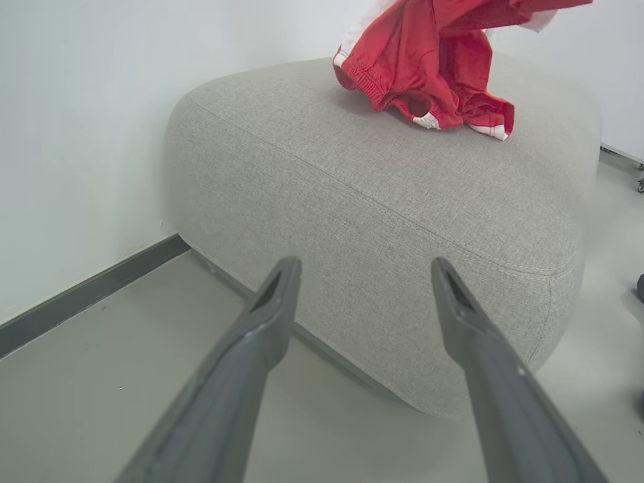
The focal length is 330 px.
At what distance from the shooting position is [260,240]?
41.8 cm

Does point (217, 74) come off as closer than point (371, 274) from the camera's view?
No

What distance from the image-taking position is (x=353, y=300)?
1.198 ft

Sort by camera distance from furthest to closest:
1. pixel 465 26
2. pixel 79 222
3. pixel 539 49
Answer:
1. pixel 539 49
2. pixel 79 222
3. pixel 465 26

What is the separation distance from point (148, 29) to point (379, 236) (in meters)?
0.403

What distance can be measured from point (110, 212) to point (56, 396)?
0.264 metres

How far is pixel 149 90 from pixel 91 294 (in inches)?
13.09

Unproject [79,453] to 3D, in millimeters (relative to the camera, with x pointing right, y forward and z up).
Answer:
(-301, 412, -263)

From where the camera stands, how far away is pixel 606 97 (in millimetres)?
1213

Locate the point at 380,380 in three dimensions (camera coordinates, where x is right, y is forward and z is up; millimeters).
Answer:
(76, 409, -180)

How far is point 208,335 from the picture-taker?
550mm

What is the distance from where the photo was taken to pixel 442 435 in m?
0.466

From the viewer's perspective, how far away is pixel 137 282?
0.611 metres

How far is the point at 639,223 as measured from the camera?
1.008 metres

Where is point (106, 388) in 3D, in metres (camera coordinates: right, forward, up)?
(-0.301, 0.473, -0.205)

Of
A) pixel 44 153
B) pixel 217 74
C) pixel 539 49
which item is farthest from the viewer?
pixel 539 49

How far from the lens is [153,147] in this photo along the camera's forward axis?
0.529m

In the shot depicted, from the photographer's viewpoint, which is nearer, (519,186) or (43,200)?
(519,186)

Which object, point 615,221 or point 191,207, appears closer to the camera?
point 191,207

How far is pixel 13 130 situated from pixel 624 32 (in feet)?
5.801

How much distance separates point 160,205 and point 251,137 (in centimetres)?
28.2

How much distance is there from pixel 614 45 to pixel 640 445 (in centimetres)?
142.2

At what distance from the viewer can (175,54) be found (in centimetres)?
48.5
